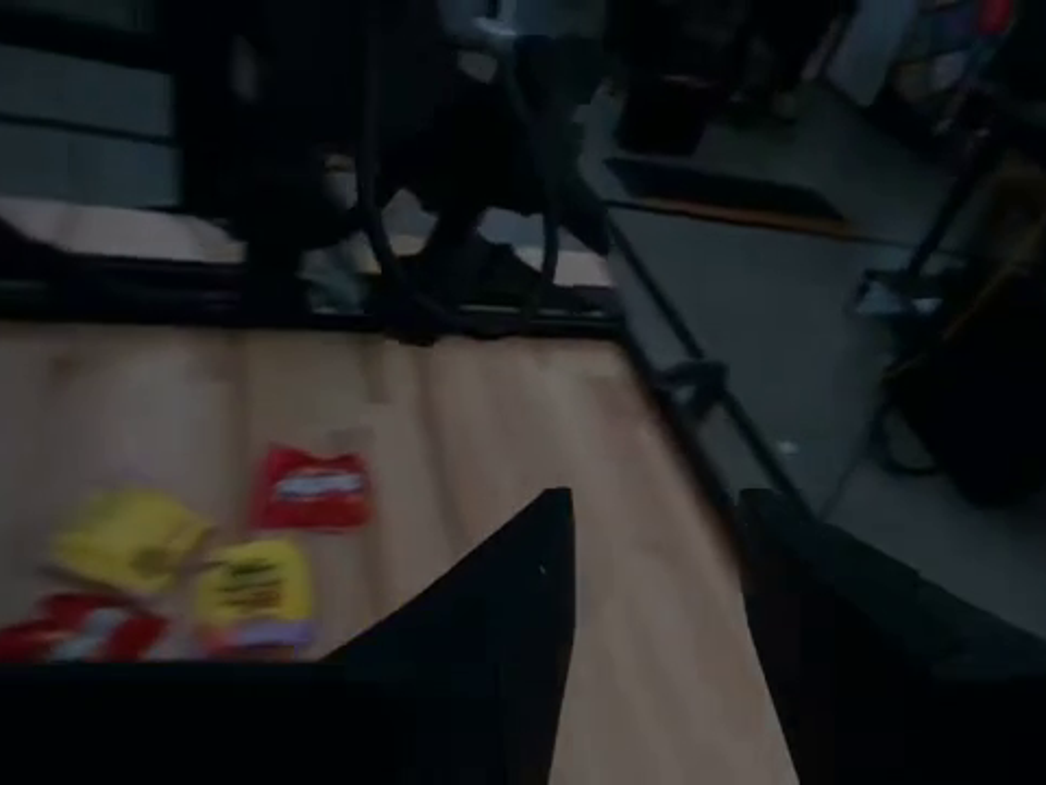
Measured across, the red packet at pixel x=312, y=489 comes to 7.8 cm.
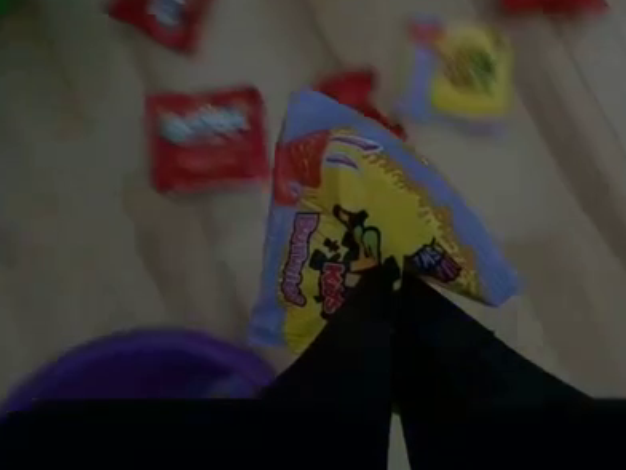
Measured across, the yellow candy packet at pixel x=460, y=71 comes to 7.2 cm.
